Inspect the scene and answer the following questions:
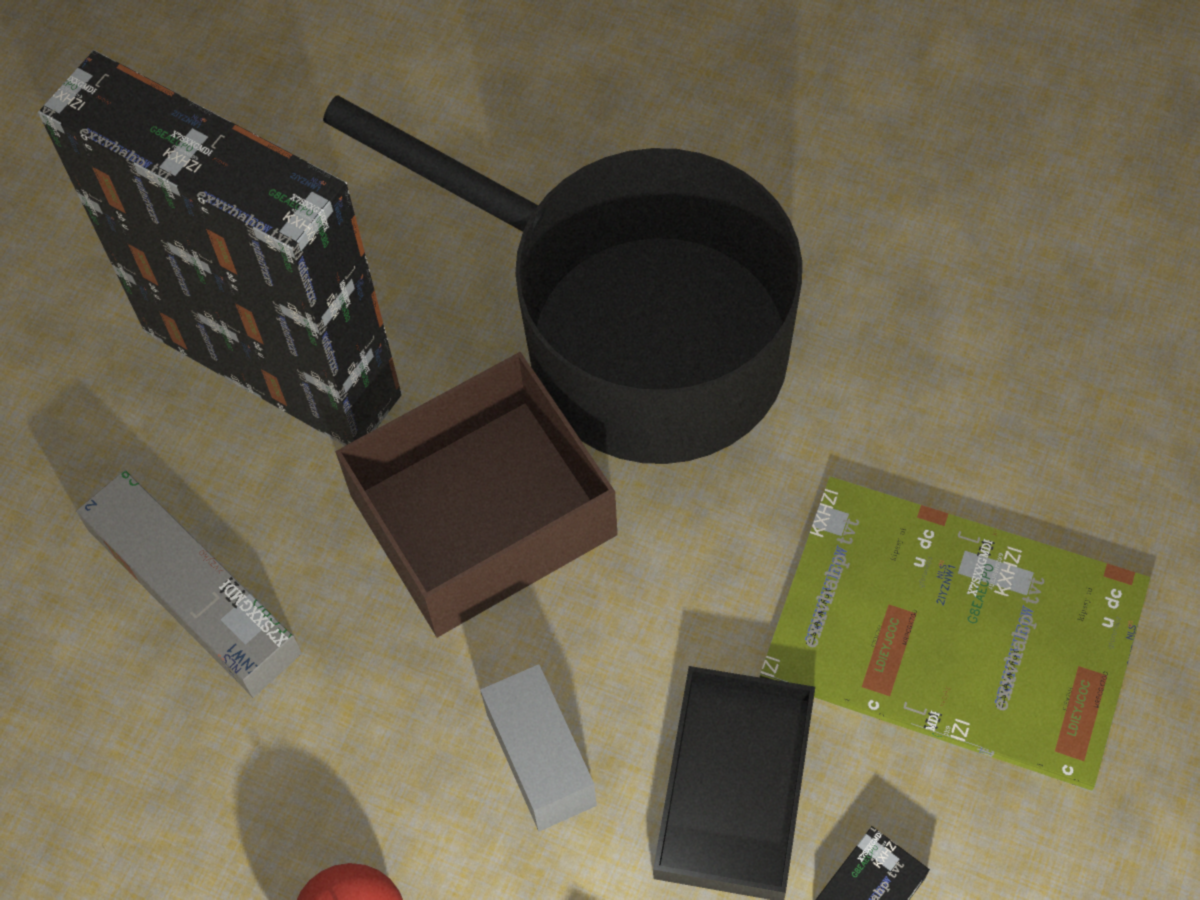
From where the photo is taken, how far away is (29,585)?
4.540 feet

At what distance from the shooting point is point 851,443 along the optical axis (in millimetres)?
1414

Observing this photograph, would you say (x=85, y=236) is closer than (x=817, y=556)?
No

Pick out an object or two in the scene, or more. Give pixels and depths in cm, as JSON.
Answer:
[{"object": "tray", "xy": [735, 784], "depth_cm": 130.0}, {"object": "book", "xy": [959, 631], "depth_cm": 133.7}]

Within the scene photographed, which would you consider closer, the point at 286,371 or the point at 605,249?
the point at 286,371

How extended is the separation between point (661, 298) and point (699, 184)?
0.10m

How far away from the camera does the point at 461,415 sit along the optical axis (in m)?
1.39

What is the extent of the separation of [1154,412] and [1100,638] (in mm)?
189

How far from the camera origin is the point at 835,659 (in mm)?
1331

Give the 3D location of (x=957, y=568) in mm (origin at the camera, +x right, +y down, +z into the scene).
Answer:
(250, 83, 1358)

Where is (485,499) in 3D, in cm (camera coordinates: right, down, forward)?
(-8.3, 3.6, 139.9)

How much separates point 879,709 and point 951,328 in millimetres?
310

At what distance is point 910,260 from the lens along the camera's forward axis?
4.858ft

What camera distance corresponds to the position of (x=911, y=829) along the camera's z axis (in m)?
1.29

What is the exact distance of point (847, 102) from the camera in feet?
5.08

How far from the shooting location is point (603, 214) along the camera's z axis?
1.45 m

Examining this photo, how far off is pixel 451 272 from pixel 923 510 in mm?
403

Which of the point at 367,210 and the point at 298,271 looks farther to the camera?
the point at 367,210
